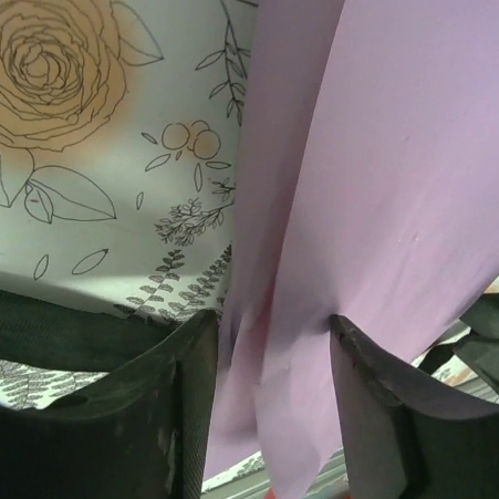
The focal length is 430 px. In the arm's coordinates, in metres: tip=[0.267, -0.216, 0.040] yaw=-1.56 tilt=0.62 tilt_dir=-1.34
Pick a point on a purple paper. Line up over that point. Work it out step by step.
Purple paper: pixel (464, 115)
Where the gripper would land: (264, 311)
Error right in the image ≈ 0.090 m
Error up in the image ≈ 0.048 m
Image right, in the arm's axes = (cos(yaw), sin(yaw)) = (cos(-1.56), sin(-1.56)) = (0.011, -1.000)
Image up, in the arm's axes = (-sin(yaw), cos(yaw)) = (1.000, 0.011)
Move = error right × image right + error up × image up = 0.090 × (0.011, -1.000) + 0.048 × (1.000, 0.011) = (0.049, -0.089) m
Goal = tip + move = (0.267, -0.216) + (0.049, -0.089) = (0.316, -0.305) m
Length of the move = √(0.049² + (-0.089)²) = 0.102 m
Lined up before moving (within 0.02 m)? 0.102 ≥ 0.02, so no
